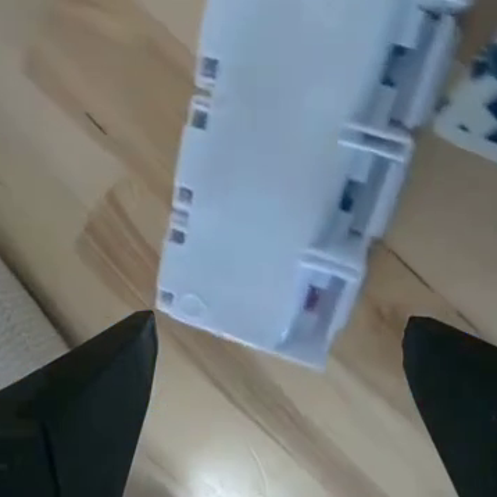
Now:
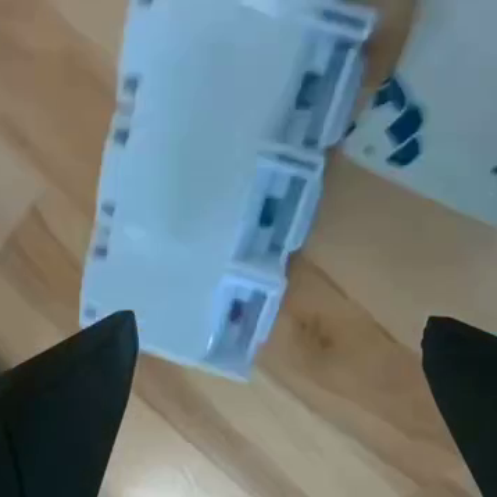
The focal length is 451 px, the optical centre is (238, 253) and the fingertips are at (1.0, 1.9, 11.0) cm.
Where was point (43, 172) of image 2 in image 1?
[120, 159]
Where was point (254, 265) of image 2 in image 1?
[332, 252]
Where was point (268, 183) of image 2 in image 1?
[349, 166]
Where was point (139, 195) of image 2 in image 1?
[211, 179]
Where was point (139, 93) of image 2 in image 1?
[218, 77]
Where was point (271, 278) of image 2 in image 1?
[350, 265]
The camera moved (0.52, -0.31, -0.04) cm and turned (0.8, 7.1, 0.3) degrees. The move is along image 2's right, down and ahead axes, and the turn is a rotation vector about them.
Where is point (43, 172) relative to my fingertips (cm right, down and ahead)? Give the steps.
Match in image 1: (120, 159)
Lens distortion: small
Corrected for the turn = (120, 159) rotated by (-0.8, -7.1, -0.3) degrees = (58, 163)
Disparity in x = 58 - 43 = 15 px
Pixels from centre = 58 - 238 = -180 px
Depth = (focal length * move right - pixels from centre * move ahead) / disparity = (451 * 0.52 - (-180) * (-0.04)) / 15 = (234.52 - 7.2) / 15 = 227.32 / 15 = 15.2 cm
Right of the camera = (x - centre x) * depth / focal length = (43 - 238) * 15.2 / 451 = -6.6 cm
Down from the camera = (y - centre y) * depth / focal length = (172 - 253) * 15.2 / 451 = -2.7 cm
From the fingertips = (right, down, depth) - fingertips = (-6.6, -2.7, 15.2) - (1.0, 1.9, 11.0) = (-7.6, -4.6, 4.2) cm
Would closing now pinch that exact spot? no
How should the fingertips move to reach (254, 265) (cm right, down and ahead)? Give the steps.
Match in image 1: (332, 252)
Lens distortion: small
Corrected for the turn = (332, 252) rotated by (-0.8, -7.1, -0.3) degrees = (275, 258)
Disparity in x = 275 - 254 = 21 px
Pixels from centre = 275 - 238 = 37 px
Depth = (focal length * move right - pixels from centre * move ahead) / disparity = (451 * 0.52 - 37 * (-0.04)) / 21 = (234.52 - (-1.48)) / 21 = 236 / 21 = 11.2 cm
Right of the camera = (x - centre x) * depth / focal length = (254 - 238) * 11.2 / 451 = 0.4 cm
Down from the camera = (y - centre y) * depth / focal length = (265 - 253) * 11.2 / 451 = 0.3 cm
From the fingertips = (right, down, depth) - fingertips = (0.4, 0.3, 11.2) - (1.0, 1.9, 11.0) = (-0.6, -1.6, 0.2) cm
Would closing now pinch that exact spot? maybe
